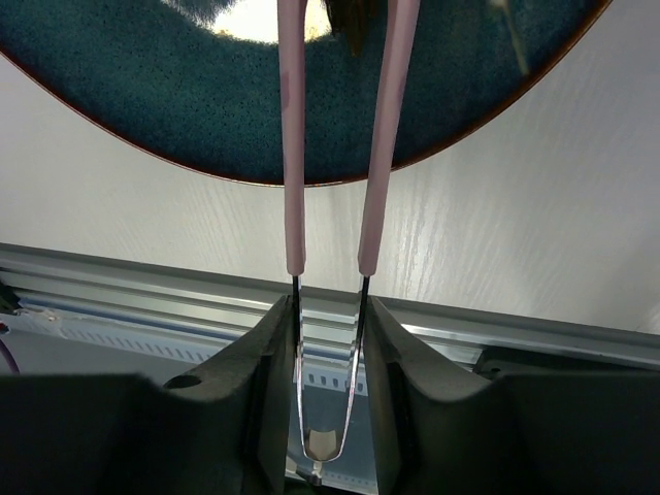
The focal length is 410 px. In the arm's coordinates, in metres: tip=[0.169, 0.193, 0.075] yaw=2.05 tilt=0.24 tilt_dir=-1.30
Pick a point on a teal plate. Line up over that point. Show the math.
Teal plate: at (187, 92)
Spot straight below the gripper: (363, 189)
Gap right in the picture ≈ -0.068 m
Gap up in the picture ≈ 0.052 m
Picture right, in the arm's axes = (cos(yaw), sin(yaw)) = (cos(2.05), sin(2.05)) = (-0.461, 0.887)
Picture up, in the arm's axes = (-sin(yaw), cos(yaw)) = (-0.887, -0.461)
Move = gap right × picture right + gap up × picture up = -0.068 × (-0.461, 0.887) + 0.052 × (-0.887, -0.461) = (-0.015, -0.084) m
Goal = tip + move = (0.169, 0.193) + (-0.015, -0.084) = (0.154, 0.109) m
Distance to move = √((-0.015)² + (-0.084)²) = 0.085 m
Already lined up (within 0.02 m)? 0.085 ≥ 0.02, so no
